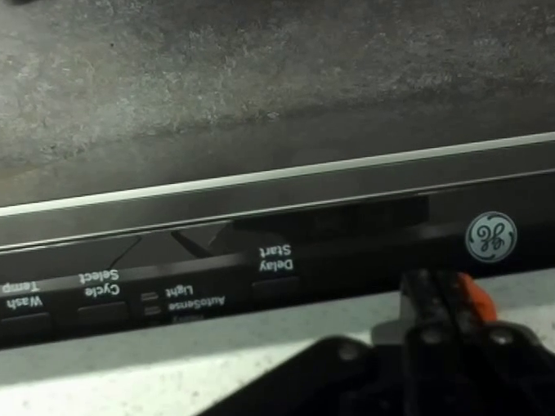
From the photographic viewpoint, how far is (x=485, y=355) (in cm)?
11.8

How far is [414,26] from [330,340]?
0.998 metres

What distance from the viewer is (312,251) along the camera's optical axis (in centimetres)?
23.6

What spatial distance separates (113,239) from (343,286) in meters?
0.092

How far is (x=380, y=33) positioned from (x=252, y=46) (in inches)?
8.70

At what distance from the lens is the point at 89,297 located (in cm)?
23.8

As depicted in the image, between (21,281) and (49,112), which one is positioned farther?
(49,112)

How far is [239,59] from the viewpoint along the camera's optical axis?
1.050 m

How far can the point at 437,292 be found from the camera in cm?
14.9

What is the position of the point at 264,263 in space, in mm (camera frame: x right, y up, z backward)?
(-5, -22, -236)

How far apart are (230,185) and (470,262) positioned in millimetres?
127

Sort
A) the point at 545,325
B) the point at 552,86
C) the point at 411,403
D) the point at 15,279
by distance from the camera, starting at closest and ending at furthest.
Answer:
1. the point at 411,403
2. the point at 545,325
3. the point at 15,279
4. the point at 552,86

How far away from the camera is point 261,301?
0.784 feet

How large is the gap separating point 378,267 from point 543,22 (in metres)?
0.955

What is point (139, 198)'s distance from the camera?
0.995 ft

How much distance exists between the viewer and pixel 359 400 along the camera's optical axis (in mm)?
117

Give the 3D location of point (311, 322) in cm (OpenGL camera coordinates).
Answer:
(1.1, -3.7, -19.0)

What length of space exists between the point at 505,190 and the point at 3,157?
1.035 metres

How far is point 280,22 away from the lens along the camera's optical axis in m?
1.035

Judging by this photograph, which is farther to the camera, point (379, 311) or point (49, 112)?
point (49, 112)

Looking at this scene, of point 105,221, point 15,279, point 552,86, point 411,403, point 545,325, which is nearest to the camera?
point 411,403

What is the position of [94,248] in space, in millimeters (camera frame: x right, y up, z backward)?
(-70, -16, -235)

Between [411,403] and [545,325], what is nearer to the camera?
[411,403]
